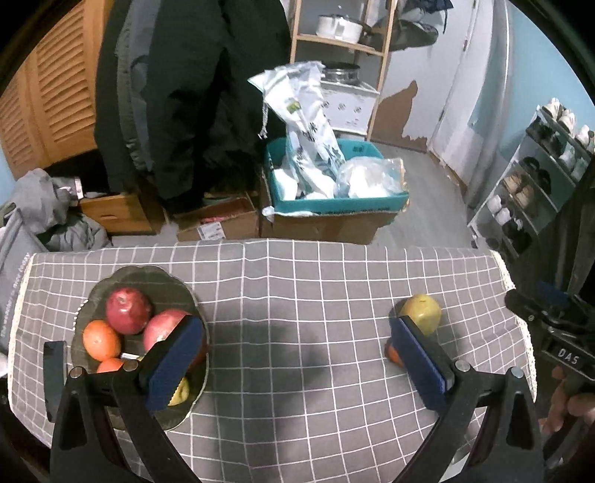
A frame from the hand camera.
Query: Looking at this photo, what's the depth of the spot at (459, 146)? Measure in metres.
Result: 1.288 metres
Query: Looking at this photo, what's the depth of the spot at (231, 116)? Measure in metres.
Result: 0.477 metres
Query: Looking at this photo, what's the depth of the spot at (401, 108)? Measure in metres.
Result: 1.312 metres
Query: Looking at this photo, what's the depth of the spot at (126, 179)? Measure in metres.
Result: 0.468 metres
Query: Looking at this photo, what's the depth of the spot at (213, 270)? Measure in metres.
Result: 0.332 metres
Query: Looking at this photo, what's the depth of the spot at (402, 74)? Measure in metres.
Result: 1.086 metres
